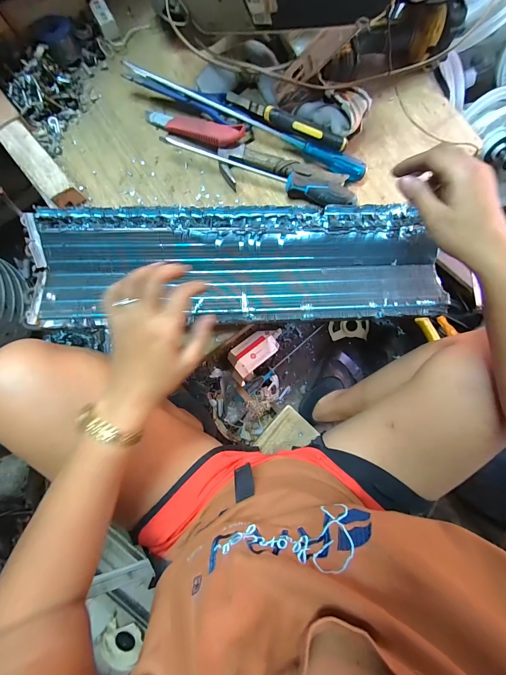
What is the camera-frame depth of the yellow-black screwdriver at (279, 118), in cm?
43.1
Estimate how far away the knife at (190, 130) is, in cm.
43.7
